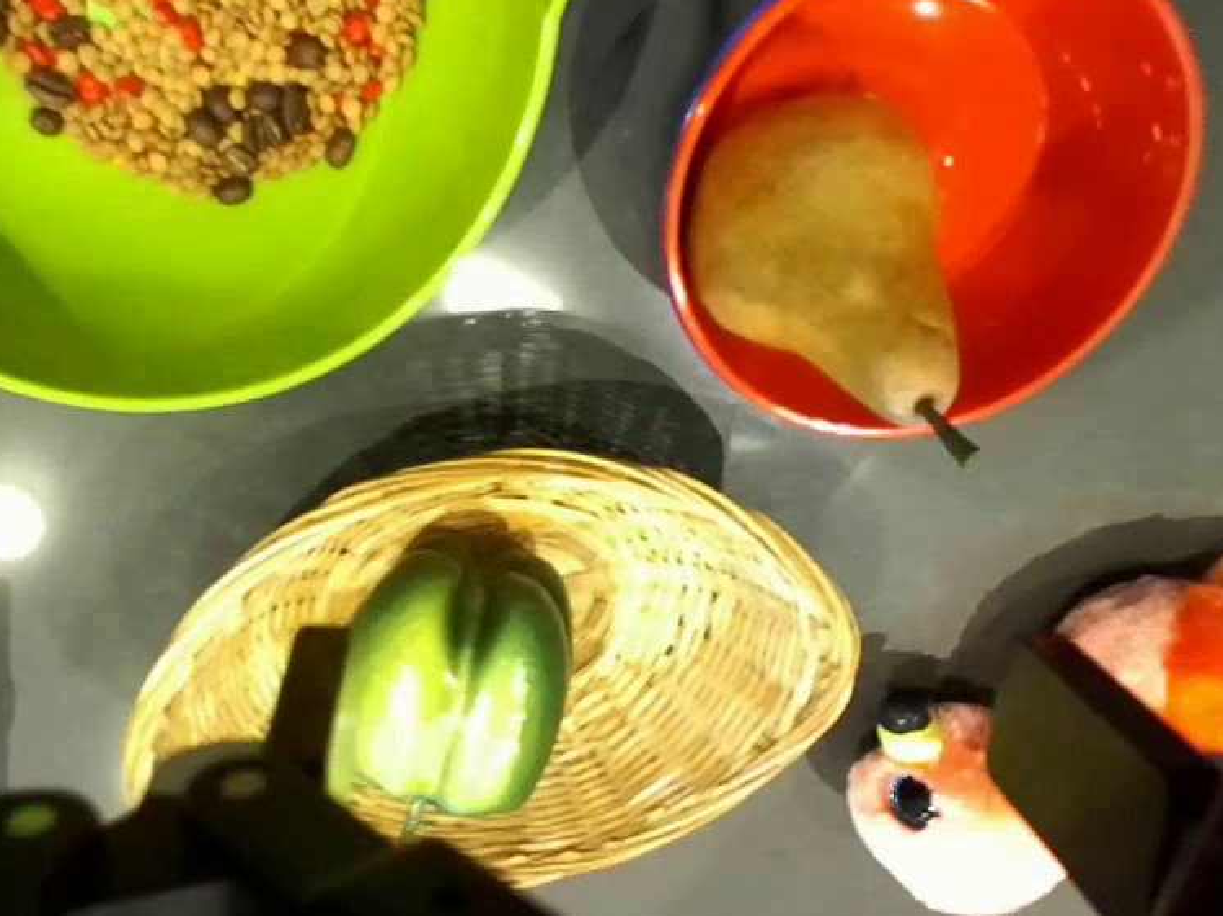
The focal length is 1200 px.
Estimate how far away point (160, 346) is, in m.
0.311
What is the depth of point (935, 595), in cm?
45.8
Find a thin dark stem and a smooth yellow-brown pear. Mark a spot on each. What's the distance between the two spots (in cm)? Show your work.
Thin dark stem: pixel (944, 431), depth ≈ 28.7 cm
Smooth yellow-brown pear: pixel (825, 246), depth ≈ 29.2 cm
Offset across the image ≈ 5.3 cm
Depth offset = 29.2 − 28.7 = 0.5 cm
Distance = √(offset across the image² + depth offset²) = √(5.3² + 0.5²) = 5.3 cm
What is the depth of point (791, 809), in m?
0.521
